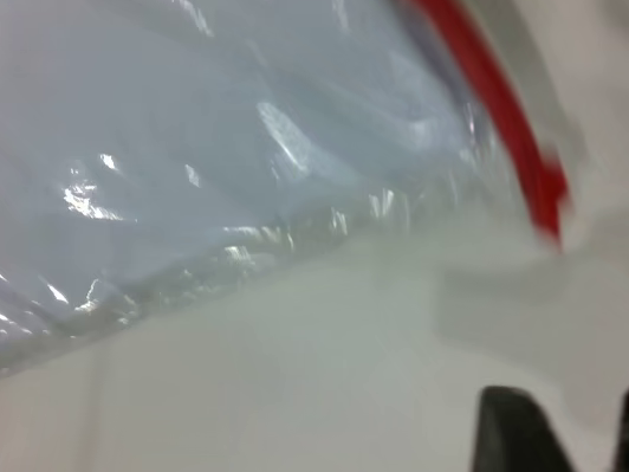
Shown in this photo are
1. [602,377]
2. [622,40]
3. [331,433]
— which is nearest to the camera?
[622,40]

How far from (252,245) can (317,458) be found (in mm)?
69

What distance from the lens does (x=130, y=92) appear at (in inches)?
8.13

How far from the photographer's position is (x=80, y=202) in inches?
8.79

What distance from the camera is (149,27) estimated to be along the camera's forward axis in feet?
0.653

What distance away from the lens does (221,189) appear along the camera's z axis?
0.675 ft

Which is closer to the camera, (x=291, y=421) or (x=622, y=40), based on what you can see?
(x=622, y=40)

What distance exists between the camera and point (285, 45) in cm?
18.8

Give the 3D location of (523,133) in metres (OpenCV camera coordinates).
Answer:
(0.050, -0.025, 0.176)

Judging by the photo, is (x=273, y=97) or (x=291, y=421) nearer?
(x=273, y=97)

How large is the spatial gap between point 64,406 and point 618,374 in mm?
177

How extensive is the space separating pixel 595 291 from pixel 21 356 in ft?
0.613

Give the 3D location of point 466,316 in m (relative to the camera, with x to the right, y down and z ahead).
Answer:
(0.040, 0.021, 0.193)

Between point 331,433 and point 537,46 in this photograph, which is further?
point 331,433

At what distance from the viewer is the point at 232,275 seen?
0.698 feet

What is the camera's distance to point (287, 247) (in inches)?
8.05

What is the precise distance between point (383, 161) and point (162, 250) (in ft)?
0.246

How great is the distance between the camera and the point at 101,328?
235 millimetres

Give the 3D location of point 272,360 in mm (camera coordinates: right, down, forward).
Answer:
(-13, 38, 217)

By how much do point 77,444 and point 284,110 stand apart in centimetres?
14.4

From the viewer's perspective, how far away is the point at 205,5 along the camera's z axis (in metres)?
0.192

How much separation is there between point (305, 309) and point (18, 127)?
10.7 cm

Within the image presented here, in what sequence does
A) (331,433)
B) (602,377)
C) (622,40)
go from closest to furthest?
(622,40) → (602,377) → (331,433)
